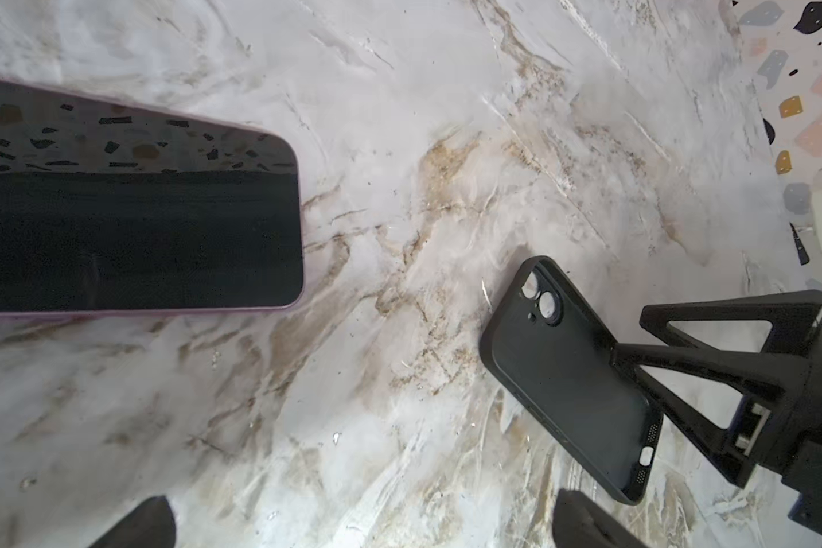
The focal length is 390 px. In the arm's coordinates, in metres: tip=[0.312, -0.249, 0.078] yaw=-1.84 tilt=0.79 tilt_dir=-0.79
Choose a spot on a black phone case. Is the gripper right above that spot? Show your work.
Black phone case: at (546, 358)
Going straight down, the gripper lands at: (281, 468)
Gap right in the picture ≈ 0.154 m
Gap up in the picture ≈ 0.044 m
Picture right, in the arm's axes = (cos(yaw), sin(yaw)) = (cos(-1.84), sin(-1.84)) = (-0.266, -0.964)
Picture up, in the arm's axes = (-sin(yaw), cos(yaw)) = (0.964, -0.266)
Move = gap right · picture right + gap up · picture up = 0.154 · (-0.266, -0.964) + 0.044 · (0.964, -0.266) = (0.001, -0.160) m
New position = tip + move = (0.312, -0.249) + (0.001, -0.160) = (0.313, -0.409) m
Length of the move = √(0.001² + (-0.160)²) = 0.160 m
Lined up (within 0.02 m)? 0.160 ≥ 0.02, so no
